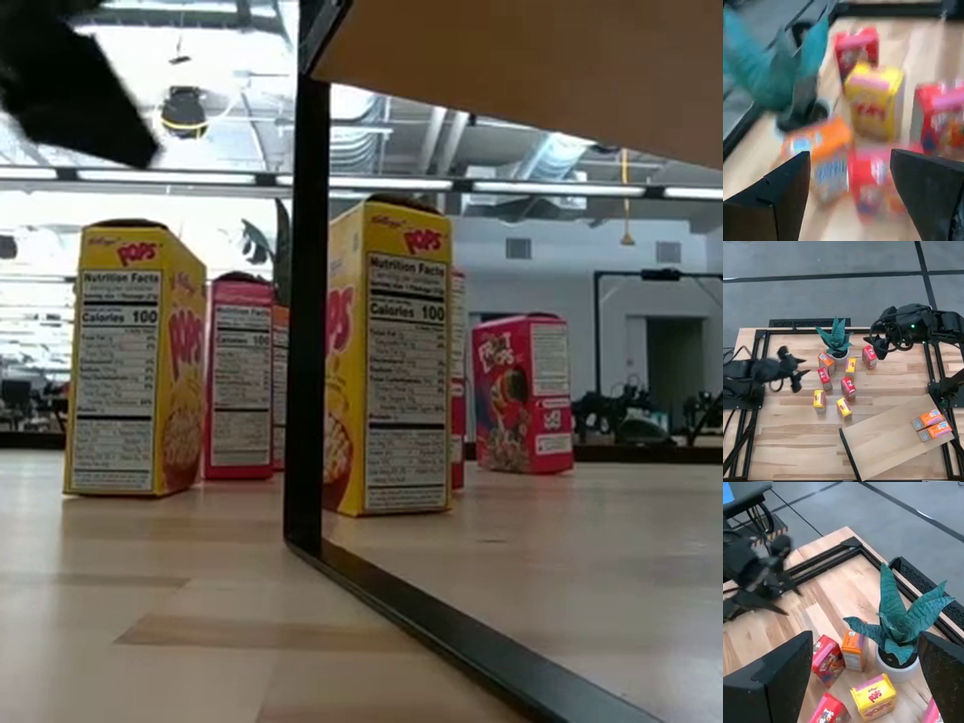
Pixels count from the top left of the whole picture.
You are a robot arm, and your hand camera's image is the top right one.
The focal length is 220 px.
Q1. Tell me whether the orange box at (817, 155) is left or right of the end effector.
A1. left

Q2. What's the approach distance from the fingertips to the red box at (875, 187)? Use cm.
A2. around 8.3 cm

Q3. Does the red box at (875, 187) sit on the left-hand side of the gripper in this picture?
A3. no

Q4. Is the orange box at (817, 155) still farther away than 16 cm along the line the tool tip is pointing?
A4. no

